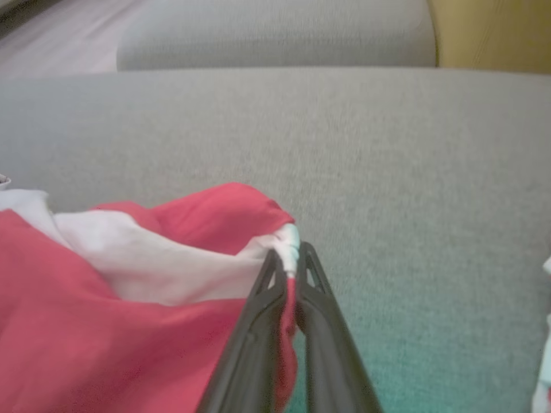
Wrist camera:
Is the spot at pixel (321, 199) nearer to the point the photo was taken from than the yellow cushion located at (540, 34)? yes
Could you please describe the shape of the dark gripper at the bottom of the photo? It is long and tapered, narrowing towards the tip.
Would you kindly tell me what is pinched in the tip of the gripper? A piece of red and white cloth is pinched in the tip of the gripper.
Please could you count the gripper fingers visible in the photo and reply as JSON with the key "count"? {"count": 2}
